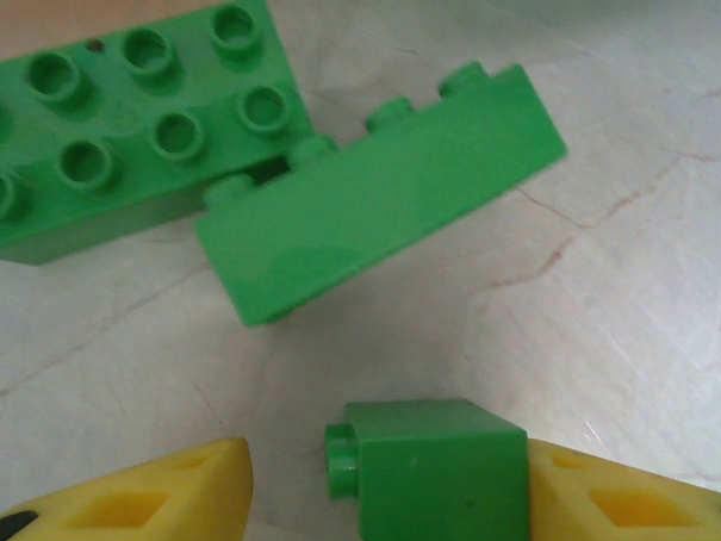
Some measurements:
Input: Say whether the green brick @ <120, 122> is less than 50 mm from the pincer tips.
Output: No.
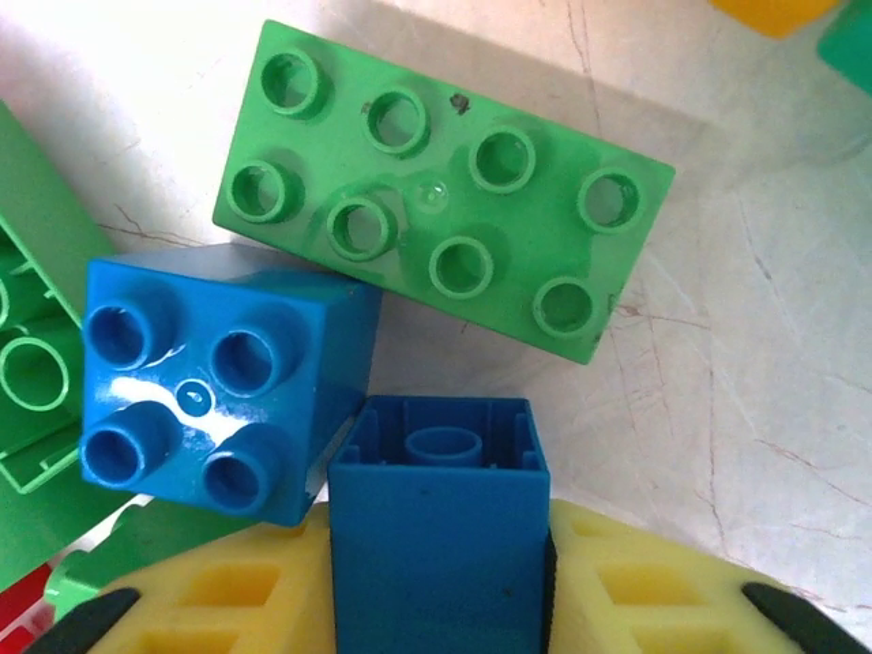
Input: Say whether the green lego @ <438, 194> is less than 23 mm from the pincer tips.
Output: No.
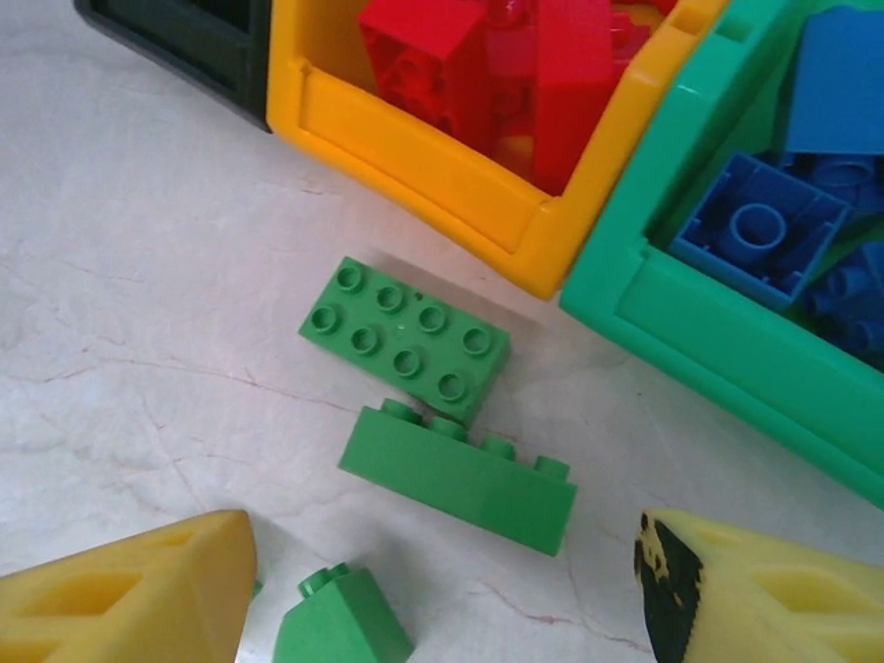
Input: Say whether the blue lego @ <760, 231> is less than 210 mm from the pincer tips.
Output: Yes.
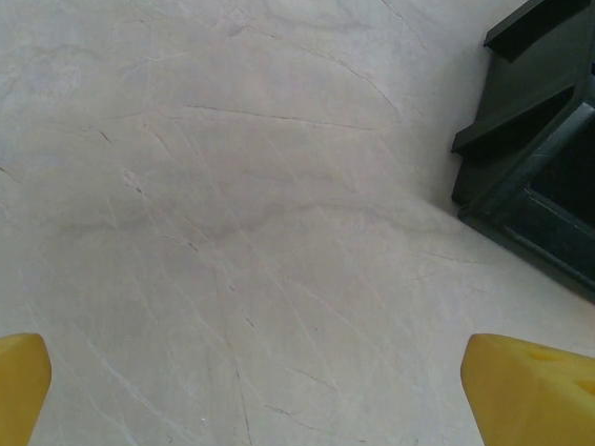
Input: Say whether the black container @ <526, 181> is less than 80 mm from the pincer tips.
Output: No.
